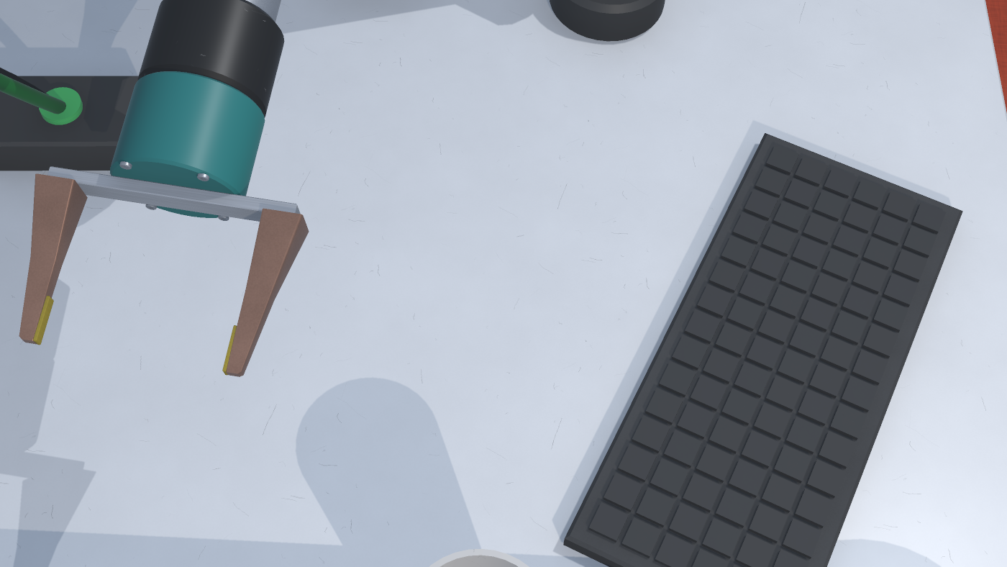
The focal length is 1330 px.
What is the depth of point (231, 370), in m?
0.554
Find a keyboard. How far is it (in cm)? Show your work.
Location: (770, 373)
Opposite edges: (663, 340), (879, 425)
Size in pixels = sqrt((879 - 663)**2 + (425 - 340)**2) = 232 px
Physical size ~ 12.9 cm
Depth = focal length * physical size / size in pixels = 1330 * 12.9 / 232 = 74.0 cm
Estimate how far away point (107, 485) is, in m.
0.724
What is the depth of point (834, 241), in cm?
79.5
